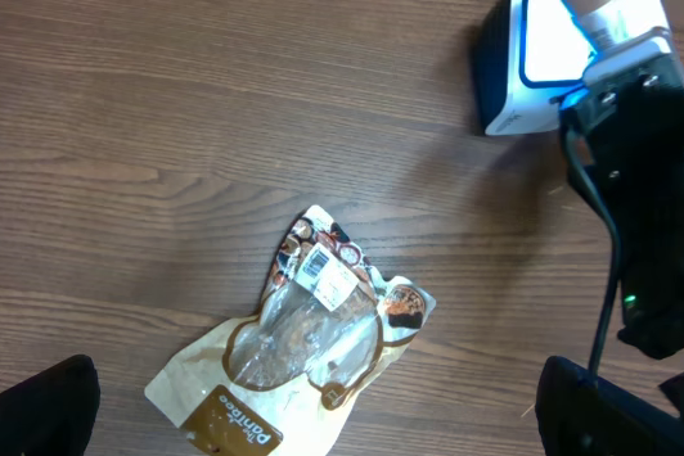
1. Please tell me the depth of the snack bag near (256, 391) as seen from the camera. (in millimeters) Answer in a sentence.
Its depth is about 343 mm.
2. In image space from the wrist cam, does the gripper go up or down toward the snack bag near (256, 391)? Tell me briefly.
Down from the camera's view.
3. Determine the left-right offset of the snack bag near (256, 391) from the fingertips. (in millimeters) Tell me briefly.
Looks like 46 mm to the left.
